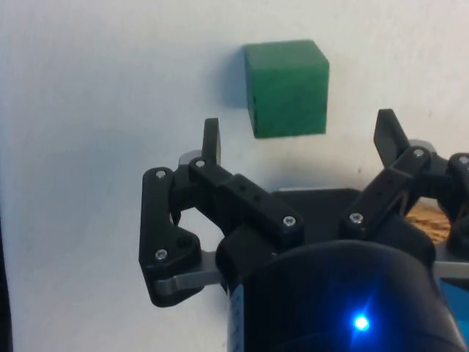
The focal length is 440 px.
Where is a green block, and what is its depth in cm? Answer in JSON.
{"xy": [287, 72], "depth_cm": 27.8}
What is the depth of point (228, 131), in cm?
35.4
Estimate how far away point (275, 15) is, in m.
0.308
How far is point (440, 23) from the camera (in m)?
0.318
